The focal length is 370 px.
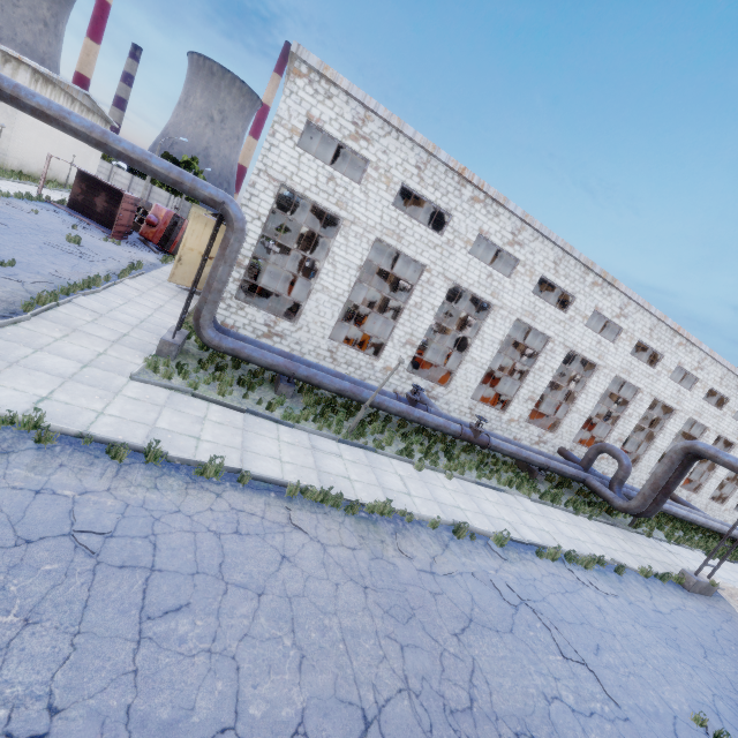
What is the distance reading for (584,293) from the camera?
20688 mm

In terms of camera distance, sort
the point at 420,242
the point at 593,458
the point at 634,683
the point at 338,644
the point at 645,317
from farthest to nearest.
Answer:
the point at 645,317 → the point at 593,458 → the point at 420,242 → the point at 634,683 → the point at 338,644

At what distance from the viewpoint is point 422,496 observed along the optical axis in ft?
36.7

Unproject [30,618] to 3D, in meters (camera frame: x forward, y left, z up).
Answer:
(4.05, 3.72, -2.74)

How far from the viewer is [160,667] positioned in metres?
4.20

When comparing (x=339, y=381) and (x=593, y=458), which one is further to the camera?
(x=593, y=458)

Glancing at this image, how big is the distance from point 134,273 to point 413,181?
1483 cm

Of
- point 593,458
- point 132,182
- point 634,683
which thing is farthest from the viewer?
point 132,182

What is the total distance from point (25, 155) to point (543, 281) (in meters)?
42.9

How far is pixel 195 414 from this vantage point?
31.0ft

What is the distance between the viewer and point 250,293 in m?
28.2

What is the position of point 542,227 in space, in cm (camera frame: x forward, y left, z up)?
(1836, -863, 703)

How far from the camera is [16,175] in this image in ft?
91.7

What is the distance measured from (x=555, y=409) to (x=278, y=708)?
4499 centimetres

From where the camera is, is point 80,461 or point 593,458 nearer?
point 80,461

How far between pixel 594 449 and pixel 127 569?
22.1m

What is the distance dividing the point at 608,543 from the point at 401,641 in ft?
43.2

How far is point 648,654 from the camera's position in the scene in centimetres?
904

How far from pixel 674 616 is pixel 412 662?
1122 centimetres

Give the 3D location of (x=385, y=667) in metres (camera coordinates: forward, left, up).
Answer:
(5.49, -0.25, -4.43)

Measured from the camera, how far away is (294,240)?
3272 cm

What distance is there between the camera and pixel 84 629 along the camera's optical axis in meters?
4.20

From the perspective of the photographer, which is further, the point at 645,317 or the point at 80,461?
the point at 645,317
